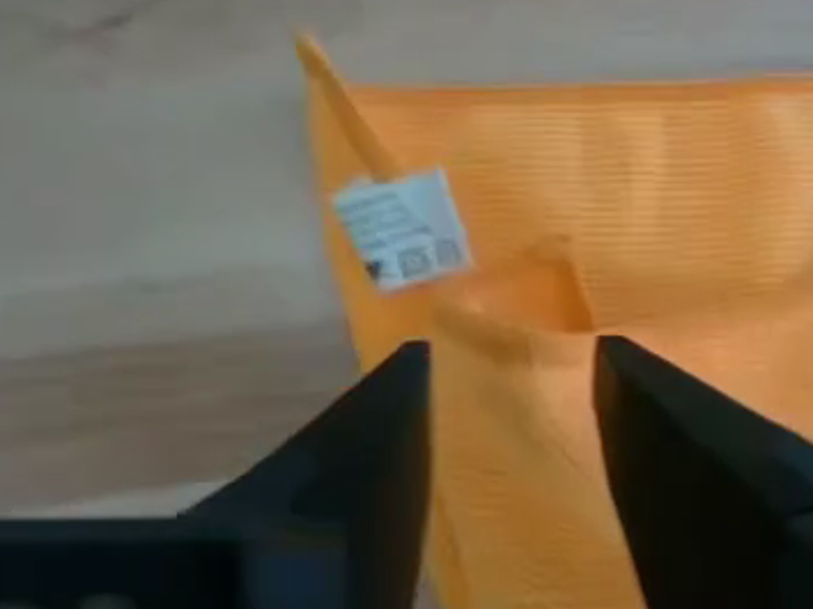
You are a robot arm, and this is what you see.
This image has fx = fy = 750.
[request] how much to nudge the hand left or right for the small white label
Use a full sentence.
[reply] The off-center distance of the small white label from the gripper centerline is 1.9 centimeters left.
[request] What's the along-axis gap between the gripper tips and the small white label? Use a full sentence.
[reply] The along-axis distance from the fingertips to the small white label works out to 4.8 centimeters.
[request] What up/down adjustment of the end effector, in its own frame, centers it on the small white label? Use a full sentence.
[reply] Aligning the fingers with the small white label, as seen in the wrist camera, takes a vertical move of 0.5 centimeters up.
